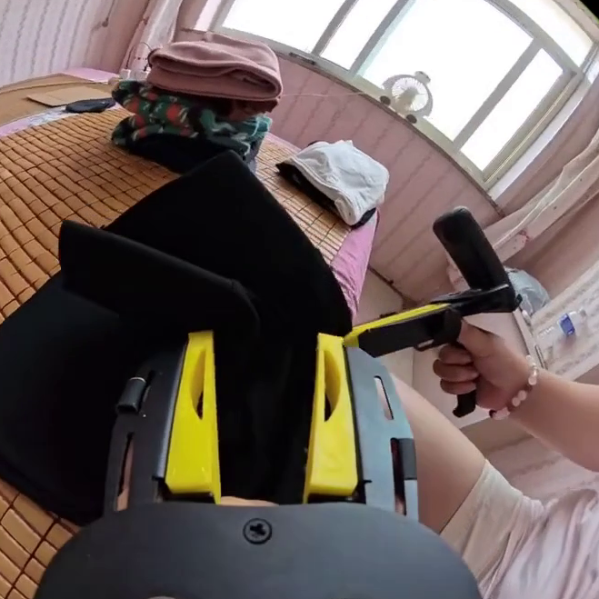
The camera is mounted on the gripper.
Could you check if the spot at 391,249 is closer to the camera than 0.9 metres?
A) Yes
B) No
B
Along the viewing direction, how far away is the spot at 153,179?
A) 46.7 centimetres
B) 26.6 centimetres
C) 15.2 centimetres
A
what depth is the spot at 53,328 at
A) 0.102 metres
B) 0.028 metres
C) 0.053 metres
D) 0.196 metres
D
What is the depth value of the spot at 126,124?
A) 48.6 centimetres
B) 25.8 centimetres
A
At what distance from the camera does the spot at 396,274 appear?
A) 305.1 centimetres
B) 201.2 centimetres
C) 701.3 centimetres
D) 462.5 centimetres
B
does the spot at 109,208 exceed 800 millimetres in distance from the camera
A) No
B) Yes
A
